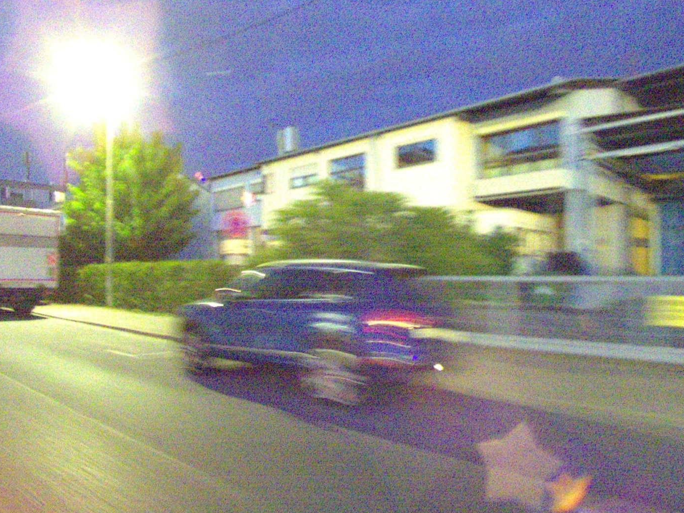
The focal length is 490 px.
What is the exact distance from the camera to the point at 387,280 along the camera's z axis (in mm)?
5735

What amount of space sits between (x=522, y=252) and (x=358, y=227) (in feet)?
44.7

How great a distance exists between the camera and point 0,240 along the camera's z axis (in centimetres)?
1625

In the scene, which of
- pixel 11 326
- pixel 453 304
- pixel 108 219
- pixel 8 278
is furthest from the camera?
pixel 108 219

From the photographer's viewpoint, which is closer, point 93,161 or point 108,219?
point 108,219

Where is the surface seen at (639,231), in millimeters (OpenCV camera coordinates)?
(15807, -1314, 27790)

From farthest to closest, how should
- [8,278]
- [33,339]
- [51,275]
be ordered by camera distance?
[51,275] > [8,278] > [33,339]

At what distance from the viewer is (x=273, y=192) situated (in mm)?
30970

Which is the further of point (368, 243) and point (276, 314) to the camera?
point (368, 243)

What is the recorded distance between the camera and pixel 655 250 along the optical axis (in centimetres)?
2953

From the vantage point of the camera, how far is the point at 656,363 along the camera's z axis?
27.2 ft

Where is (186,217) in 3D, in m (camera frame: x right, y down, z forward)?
(-8.21, -1.99, 25.49)

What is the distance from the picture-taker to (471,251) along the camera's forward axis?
1316cm

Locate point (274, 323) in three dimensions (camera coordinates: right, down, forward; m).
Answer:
(-0.89, 0.86, 6.40)

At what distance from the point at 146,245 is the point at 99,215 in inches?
104

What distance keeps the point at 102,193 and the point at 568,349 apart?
21410 millimetres

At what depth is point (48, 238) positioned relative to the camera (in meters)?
17.4

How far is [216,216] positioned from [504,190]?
23452 mm

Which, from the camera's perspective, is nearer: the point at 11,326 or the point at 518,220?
the point at 11,326

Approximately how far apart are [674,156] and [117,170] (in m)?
29.6

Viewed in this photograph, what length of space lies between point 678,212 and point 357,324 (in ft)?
97.4

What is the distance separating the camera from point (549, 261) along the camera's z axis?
24.6 meters

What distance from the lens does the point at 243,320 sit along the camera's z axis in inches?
266
